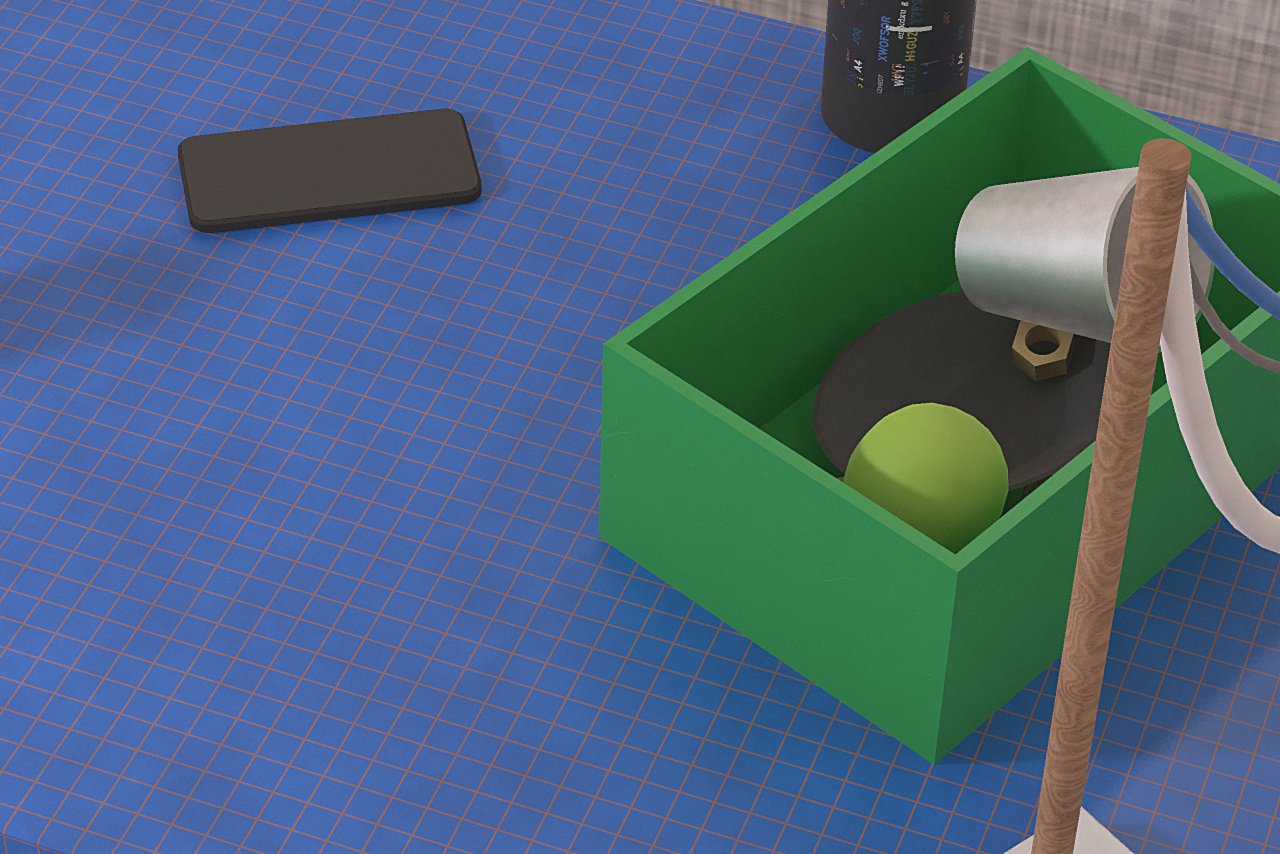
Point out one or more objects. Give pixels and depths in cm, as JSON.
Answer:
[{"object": "phone", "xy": [328, 170], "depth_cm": 178.5}, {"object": "nut", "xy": [1042, 362], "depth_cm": 160.9}]

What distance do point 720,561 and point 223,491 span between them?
0.800 feet

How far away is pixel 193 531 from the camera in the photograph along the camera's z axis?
160.6 centimetres

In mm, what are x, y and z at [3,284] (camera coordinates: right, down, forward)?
(-315, -71, 1728)

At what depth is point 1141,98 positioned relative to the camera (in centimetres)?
222.8

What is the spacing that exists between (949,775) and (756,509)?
0.14 meters

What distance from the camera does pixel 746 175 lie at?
1.80 metres

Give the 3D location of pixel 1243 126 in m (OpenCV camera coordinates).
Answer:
(0.383, -0.191, 2.214)

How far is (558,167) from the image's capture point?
5.920 ft

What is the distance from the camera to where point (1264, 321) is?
154.9 centimetres

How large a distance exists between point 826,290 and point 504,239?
198 mm

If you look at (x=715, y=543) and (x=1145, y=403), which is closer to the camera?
(x=1145, y=403)

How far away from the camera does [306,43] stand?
187.6 cm

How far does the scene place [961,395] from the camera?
1.63 m

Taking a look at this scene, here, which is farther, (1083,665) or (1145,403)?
(1083,665)

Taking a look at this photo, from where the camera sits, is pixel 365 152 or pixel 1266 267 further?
pixel 365 152

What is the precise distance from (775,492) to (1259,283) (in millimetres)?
314

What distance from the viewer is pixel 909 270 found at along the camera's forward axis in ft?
5.57
